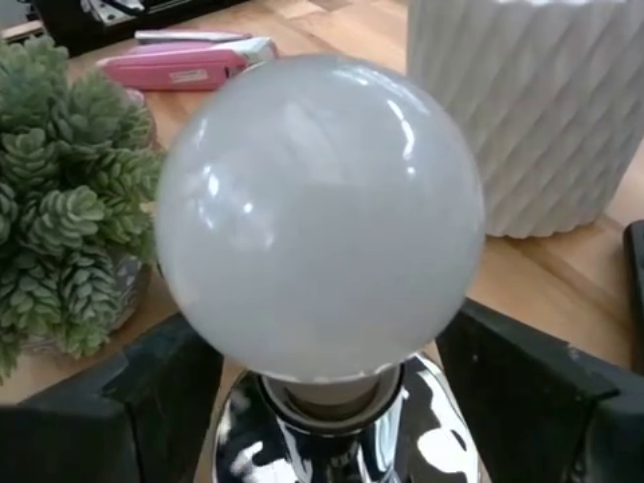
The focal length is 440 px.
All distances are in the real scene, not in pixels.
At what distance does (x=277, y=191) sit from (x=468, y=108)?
152 millimetres

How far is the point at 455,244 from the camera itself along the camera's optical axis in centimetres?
6.9

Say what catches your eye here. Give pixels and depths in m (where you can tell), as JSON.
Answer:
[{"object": "silver socket", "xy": [325, 425]}, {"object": "ribbed white cup", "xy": [557, 93], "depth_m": 0.170}, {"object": "lightbulb", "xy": [319, 213], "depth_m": 0.061}]

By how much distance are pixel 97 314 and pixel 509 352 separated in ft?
0.427

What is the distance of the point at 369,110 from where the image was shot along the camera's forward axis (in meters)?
0.065

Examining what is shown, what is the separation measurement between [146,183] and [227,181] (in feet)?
0.350

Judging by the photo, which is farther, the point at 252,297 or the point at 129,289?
the point at 129,289

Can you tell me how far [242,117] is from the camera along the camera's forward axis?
2.57 inches

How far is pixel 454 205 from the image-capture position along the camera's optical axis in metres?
0.068

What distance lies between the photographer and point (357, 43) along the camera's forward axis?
16.67 inches

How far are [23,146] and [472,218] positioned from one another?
0.138 meters

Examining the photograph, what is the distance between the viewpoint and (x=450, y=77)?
18.6 centimetres

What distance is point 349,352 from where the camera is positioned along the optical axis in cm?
6.9

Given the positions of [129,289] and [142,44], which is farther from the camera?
[142,44]

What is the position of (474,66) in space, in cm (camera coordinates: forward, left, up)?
(17.5, -5.9, 6.9)

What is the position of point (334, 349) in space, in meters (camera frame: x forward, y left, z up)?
(0.068, -0.002, -0.017)

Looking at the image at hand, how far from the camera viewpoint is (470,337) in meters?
0.090

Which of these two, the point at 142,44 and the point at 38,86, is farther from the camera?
the point at 142,44
